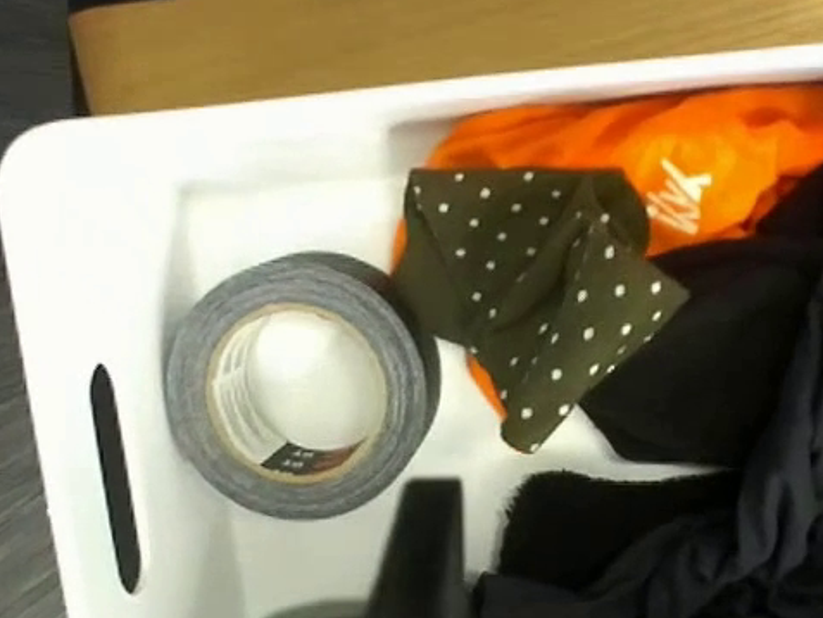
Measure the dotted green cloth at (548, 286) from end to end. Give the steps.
Real span ≈ 11.4 cm
Opposite edges: (460, 169), (611, 370)
Apparent span = √((611 - 460)² + (370 - 169)²) = 251 px
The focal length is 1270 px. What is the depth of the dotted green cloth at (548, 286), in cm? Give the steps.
Depth = focal length · real span / apparent span = 1270 · 11.4 / 251 = 57.7 cm
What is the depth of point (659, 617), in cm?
58.2
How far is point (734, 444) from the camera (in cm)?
58.6
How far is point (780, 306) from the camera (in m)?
0.545
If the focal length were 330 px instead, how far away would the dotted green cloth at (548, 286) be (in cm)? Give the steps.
Depth = focal length · real span / apparent span = 330 · 11.4 / 251 = 15.0 cm
